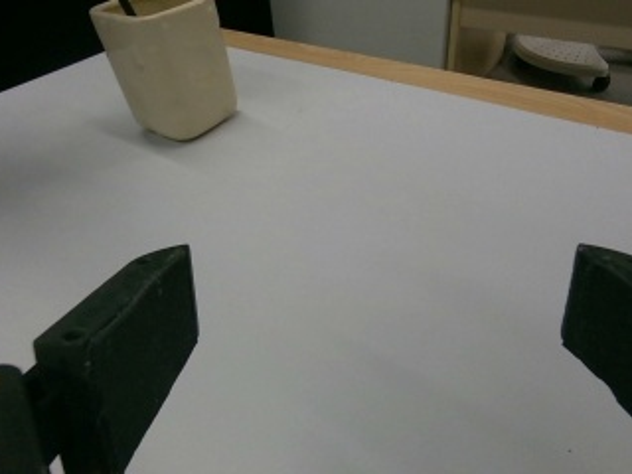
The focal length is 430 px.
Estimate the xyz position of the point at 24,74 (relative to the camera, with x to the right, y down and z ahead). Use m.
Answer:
(-0.610, -0.343, 0.932)

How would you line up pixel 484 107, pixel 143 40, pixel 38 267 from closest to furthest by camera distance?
1. pixel 38 267
2. pixel 143 40
3. pixel 484 107

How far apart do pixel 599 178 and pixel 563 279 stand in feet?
0.362

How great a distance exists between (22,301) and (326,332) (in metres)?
0.192

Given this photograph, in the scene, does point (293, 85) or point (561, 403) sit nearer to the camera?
point (561, 403)

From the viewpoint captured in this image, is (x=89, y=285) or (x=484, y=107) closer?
(x=89, y=285)

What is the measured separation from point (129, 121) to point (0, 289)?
21.7 centimetres

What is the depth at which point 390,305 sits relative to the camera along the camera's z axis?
239mm

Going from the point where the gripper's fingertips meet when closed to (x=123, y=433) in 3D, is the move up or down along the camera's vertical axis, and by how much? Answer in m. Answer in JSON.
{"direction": "down", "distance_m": 0.025}

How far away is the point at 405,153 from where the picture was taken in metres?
0.349

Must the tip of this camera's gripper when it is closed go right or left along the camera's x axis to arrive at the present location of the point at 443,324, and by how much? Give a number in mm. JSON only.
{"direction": "right", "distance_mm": 53}

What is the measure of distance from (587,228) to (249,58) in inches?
17.11

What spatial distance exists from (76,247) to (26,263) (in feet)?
0.103

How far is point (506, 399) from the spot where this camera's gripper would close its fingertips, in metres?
0.128

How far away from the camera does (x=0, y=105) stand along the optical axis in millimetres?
504

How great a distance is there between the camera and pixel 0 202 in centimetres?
35.7

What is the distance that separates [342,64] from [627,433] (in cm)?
48.2

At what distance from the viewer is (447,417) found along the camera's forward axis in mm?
190

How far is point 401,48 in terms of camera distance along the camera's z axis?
1.525m

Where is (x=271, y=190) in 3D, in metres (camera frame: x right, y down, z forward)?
(-0.033, -0.035, 0.330)

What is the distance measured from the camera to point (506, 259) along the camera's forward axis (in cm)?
25.3

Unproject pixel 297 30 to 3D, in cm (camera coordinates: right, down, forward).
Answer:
(-7.3, -83.0, 172.7)

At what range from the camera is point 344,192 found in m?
0.319

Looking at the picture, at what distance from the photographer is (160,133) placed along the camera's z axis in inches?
15.73

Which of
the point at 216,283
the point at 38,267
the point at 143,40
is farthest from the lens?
the point at 143,40

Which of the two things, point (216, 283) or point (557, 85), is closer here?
point (216, 283)

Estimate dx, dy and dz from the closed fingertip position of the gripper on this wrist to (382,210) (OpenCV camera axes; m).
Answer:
(0.031, -0.025, 0.188)
